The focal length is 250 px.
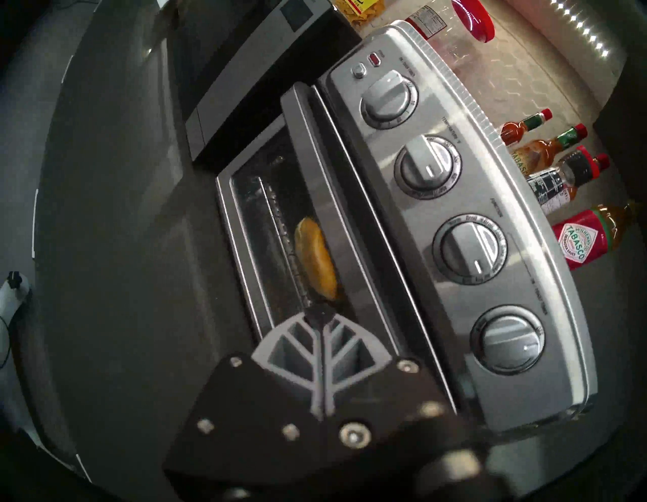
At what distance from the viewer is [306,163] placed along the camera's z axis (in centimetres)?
21.7

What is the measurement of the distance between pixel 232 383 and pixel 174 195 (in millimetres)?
345

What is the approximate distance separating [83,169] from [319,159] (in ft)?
0.953

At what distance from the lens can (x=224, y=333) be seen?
308 millimetres

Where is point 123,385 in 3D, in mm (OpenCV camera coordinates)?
(-192, 137, 200)

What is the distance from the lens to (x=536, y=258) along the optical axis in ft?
0.477

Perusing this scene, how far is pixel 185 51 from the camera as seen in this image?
1.332 ft

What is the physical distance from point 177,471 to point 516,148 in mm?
471

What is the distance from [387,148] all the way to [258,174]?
190mm

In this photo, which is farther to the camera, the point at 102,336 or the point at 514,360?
the point at 102,336

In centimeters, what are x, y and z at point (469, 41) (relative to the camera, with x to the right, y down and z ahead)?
(33.9, -46.1, 45.5)

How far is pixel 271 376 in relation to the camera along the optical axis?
0.072 meters

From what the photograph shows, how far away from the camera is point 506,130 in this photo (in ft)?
1.063

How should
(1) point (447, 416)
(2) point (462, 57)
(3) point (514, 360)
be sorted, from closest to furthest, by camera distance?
(1) point (447, 416) < (3) point (514, 360) < (2) point (462, 57)

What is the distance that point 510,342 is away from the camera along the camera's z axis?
0.145 metres

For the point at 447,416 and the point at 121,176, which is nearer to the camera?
the point at 447,416

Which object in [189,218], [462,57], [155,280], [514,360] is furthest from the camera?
[462,57]

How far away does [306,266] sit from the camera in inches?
11.27

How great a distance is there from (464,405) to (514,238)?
129 mm

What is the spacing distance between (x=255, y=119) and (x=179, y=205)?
161mm

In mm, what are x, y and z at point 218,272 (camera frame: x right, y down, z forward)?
(-143, 38, 341)

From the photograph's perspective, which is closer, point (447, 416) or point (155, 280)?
point (447, 416)

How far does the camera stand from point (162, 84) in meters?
0.395
